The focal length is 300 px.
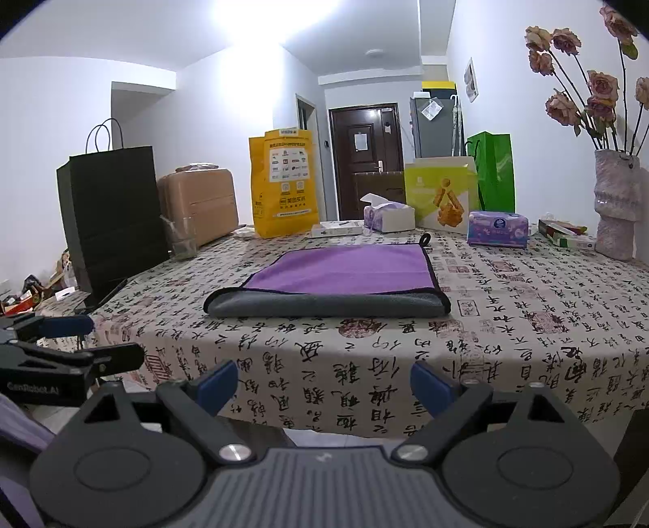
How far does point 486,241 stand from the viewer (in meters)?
0.563

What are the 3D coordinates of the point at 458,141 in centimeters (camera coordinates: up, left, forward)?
(166.3, -145.4, 278.2)

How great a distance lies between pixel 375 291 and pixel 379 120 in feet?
16.452

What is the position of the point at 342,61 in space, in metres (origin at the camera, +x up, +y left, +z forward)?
(3.398, -0.248, 3.469)

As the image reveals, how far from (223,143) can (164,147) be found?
949 mm

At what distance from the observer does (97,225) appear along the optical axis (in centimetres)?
53.0

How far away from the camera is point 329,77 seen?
4048 millimetres

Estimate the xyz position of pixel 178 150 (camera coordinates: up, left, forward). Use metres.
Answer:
(1.752, 1.816, 3.114)

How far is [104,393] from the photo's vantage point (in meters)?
0.069

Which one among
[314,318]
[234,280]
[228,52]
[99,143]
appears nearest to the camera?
[314,318]

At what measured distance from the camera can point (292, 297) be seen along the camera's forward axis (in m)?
0.355

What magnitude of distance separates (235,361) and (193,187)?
0.665m

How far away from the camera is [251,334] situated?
31.6cm

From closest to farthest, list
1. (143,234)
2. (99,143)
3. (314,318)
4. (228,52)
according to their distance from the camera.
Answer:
1. (314,318)
2. (143,234)
3. (99,143)
4. (228,52)

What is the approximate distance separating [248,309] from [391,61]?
4750 millimetres

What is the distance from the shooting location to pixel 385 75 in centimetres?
382.6

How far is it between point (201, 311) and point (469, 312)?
1.124ft

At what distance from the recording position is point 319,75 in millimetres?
4011

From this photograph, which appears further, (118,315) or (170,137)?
(170,137)

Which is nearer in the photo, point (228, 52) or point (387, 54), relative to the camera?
point (228, 52)

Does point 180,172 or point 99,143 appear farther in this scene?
point 99,143

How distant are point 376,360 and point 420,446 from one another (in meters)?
0.205

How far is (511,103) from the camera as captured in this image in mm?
1168
